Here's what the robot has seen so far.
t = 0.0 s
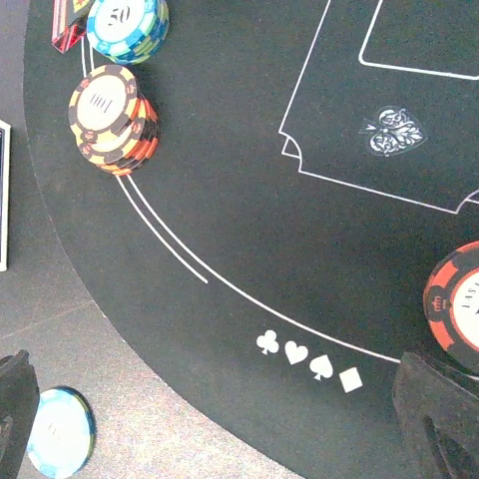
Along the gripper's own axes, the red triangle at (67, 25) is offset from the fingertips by 8.2 centimetres left, 8.5 centimetres up and 17.3 centimetres forward.
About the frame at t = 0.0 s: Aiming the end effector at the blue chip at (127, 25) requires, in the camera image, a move up.
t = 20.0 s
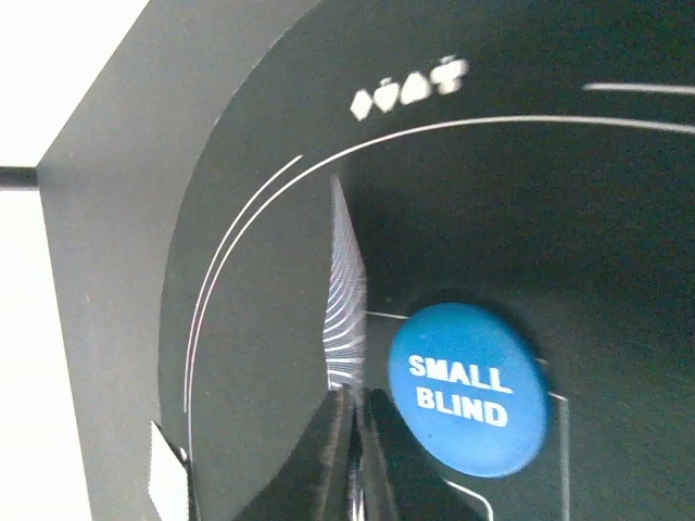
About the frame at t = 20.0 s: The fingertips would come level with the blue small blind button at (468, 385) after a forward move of 1.7 centimetres.
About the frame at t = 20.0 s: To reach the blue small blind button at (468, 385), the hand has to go right.
